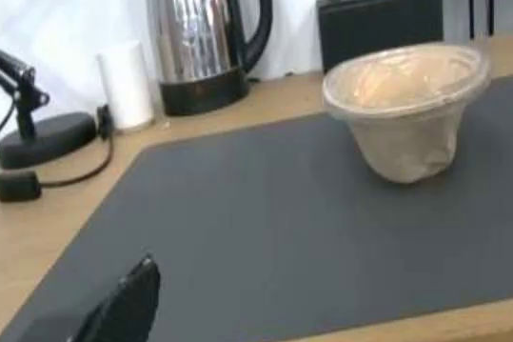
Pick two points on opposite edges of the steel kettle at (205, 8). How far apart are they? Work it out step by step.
Physical size ≈ 19.8 cm
Edge pixels: (148, 15), (271, 1)
Apparent size = √((271 − 148)² + (15 − 1)²) = 124 px
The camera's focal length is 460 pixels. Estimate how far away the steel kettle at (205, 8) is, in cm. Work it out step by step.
Distance from the camera = focal length × physical size / apparent size = 460 × 19.8 / 124 = 73.5 cm
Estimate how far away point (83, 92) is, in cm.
90.1
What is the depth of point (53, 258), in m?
0.420
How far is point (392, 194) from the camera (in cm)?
39.9
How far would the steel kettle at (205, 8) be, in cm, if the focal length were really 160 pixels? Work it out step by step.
Distance from the camera = focal length × physical size / apparent size = 160 × 19.8 / 124 = 25.5 cm
